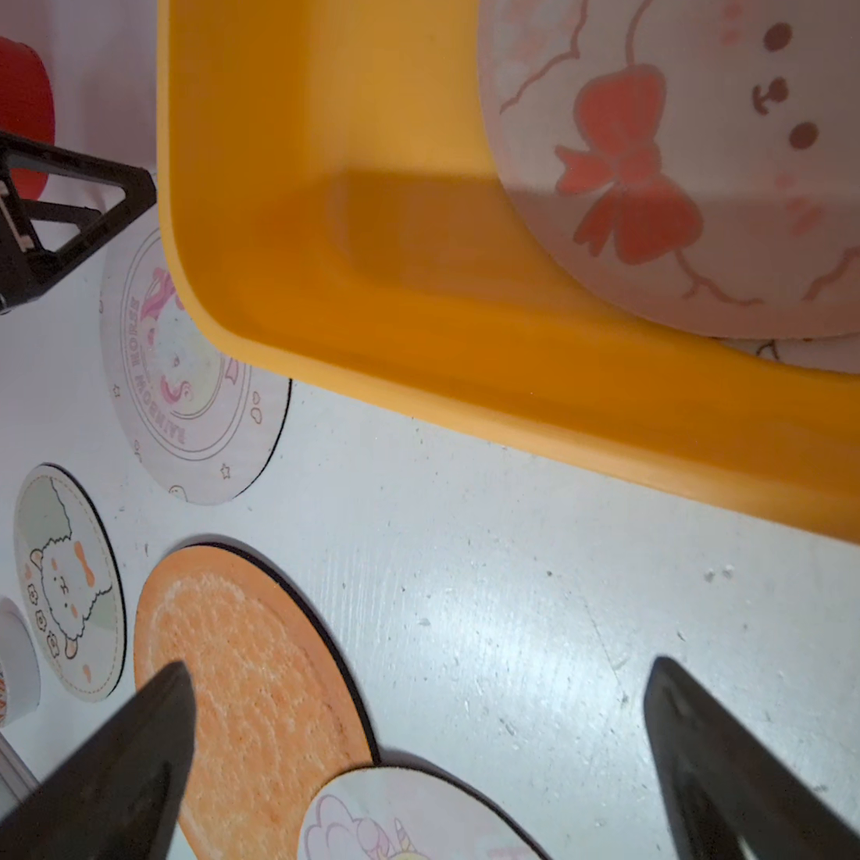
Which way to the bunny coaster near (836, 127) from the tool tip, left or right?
right

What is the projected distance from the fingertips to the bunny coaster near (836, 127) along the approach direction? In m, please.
approx. 0.089 meters

